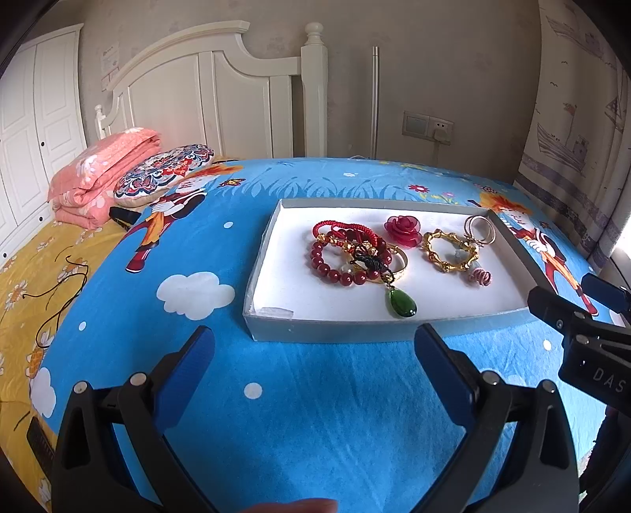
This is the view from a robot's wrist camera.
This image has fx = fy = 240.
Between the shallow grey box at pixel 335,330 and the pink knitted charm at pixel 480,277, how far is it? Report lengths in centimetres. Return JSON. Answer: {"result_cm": 15.7}
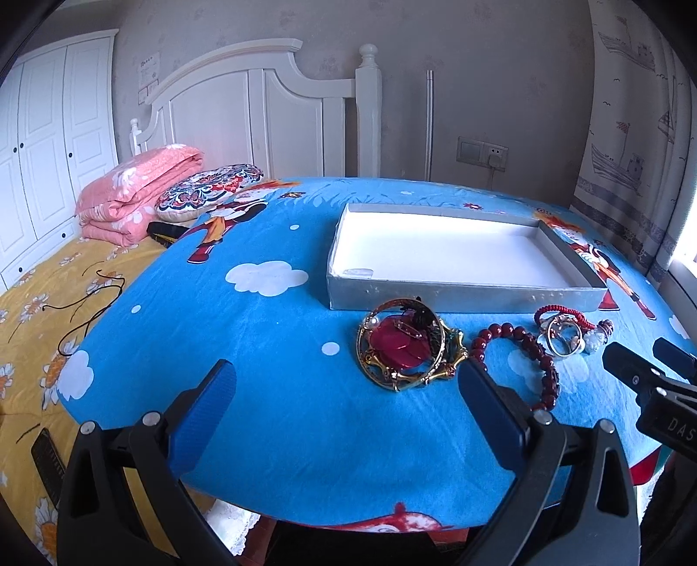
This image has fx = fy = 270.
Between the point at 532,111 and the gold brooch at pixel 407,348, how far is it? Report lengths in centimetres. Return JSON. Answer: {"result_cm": 93.8}
